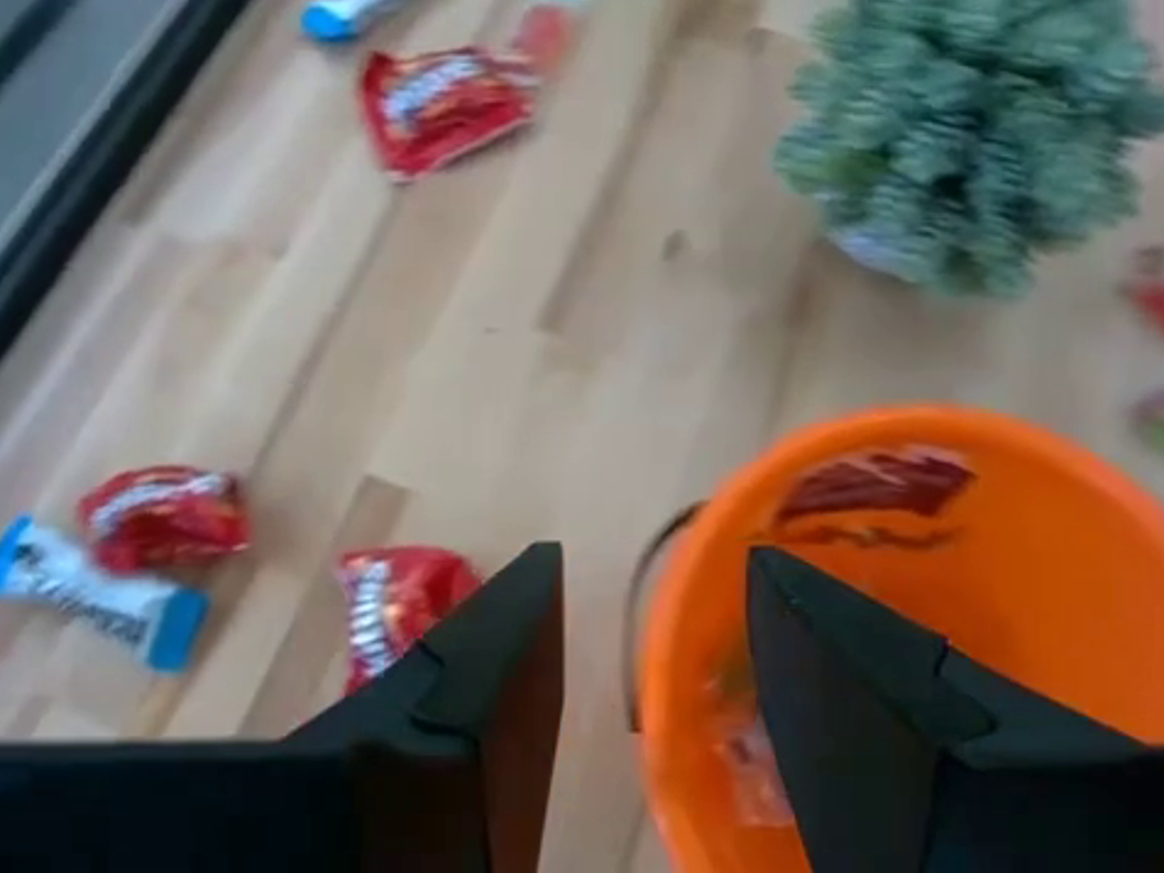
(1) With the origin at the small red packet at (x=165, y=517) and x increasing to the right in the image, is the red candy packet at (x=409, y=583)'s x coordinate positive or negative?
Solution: positive
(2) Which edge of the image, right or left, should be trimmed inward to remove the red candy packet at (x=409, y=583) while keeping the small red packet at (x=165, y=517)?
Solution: right
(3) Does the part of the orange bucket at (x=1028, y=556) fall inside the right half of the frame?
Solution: yes
